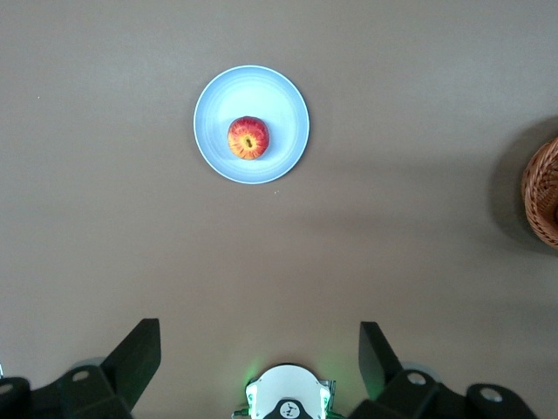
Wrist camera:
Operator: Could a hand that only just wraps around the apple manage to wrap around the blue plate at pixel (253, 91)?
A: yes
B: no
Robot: B
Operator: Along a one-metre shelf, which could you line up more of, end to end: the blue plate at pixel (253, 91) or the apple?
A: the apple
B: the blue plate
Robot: A
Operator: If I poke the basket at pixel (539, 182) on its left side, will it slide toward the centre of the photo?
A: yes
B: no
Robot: B
